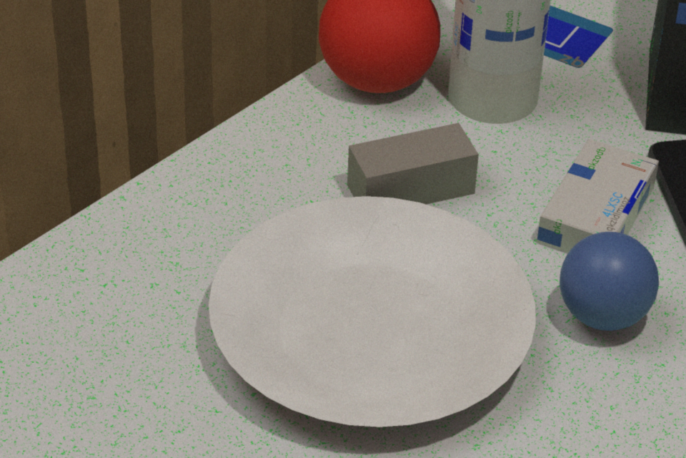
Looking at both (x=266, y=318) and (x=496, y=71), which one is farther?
(x=496, y=71)

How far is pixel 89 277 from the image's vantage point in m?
1.120

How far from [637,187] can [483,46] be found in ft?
0.439

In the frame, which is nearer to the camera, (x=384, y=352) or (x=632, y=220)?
(x=384, y=352)

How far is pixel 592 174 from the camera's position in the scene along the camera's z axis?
1.167 meters

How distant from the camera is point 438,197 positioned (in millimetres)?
1177

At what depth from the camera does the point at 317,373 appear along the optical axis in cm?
106.2

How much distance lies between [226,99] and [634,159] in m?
0.741

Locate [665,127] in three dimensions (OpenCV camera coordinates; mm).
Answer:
(210, -66, 1232)

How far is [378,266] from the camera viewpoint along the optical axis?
112.8 centimetres

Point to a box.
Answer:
(597, 195)

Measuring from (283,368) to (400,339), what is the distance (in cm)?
7.3

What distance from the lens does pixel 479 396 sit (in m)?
1.027

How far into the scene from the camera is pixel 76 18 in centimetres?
162.8

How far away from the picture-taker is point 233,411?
3.428 ft

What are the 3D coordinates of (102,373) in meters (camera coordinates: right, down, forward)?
(-0.135, 0.081, 1.063)

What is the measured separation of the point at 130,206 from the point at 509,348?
26.2cm

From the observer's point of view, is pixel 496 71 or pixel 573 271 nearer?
pixel 573 271

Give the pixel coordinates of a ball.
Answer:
(609, 280)
